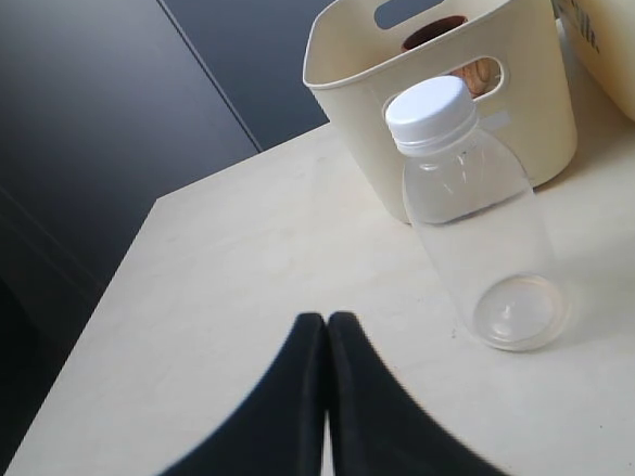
Operator: Depth estimate for the spot at pixel (104, 182), please. Roughly is fine.
Robot: about 1280 mm
Operator: What's the distance to the spot at pixel (77, 243) from the camera position? Roughly is fine.
Robot: about 1383 mm
Operator: In this picture, how far from the camera is the spot at pixel (55, 257)? Roughly is fine.
Robot: about 1372 mm
Operator: Check which of the spot at pixel (316, 337) and the spot at pixel (139, 319) is farther from the camera.
Robot: the spot at pixel (139, 319)
Operator: Is the spot at pixel (148, 334) more remote from the camera than the spot at pixel (503, 82)? True or false?
Robot: true
Operator: Next, the distance between the spot at pixel (139, 319) and the spot at pixel (148, 334). Roughly is fine.
Robot: about 37 mm
Operator: distance from the spot at pixel (316, 337) to the spot at pixel (503, 82)? Roughly is fine.
Robot: about 314 mm
